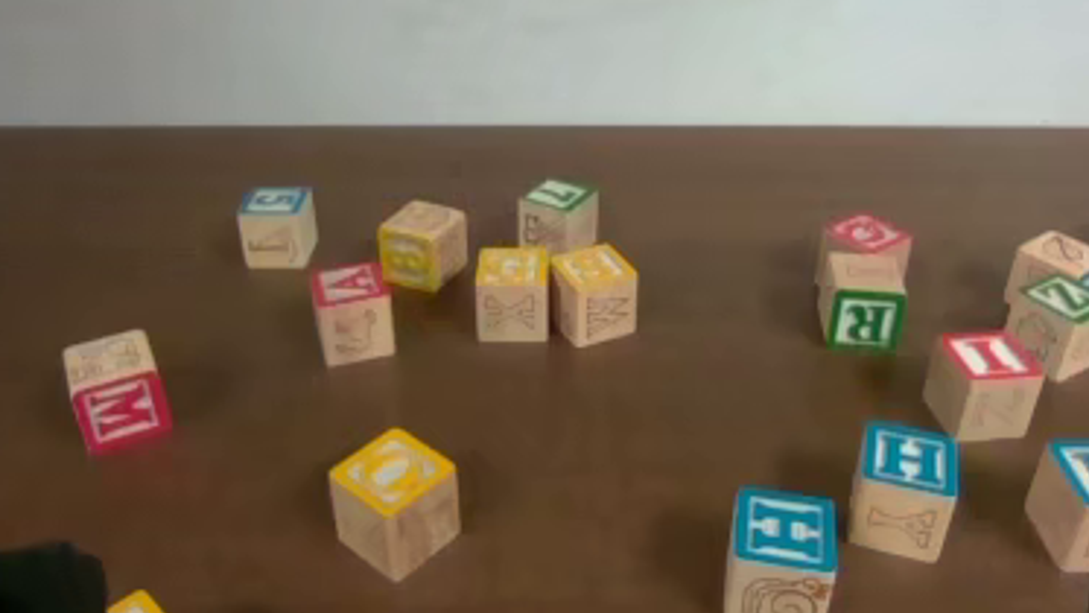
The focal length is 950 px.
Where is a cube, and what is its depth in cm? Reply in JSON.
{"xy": [780, 561], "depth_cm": 27.4}
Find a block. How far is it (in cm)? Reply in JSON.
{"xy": [389, 483], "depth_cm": 30.1}
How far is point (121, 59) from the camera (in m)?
0.602
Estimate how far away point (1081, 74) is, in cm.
61.5
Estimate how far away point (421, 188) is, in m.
0.549
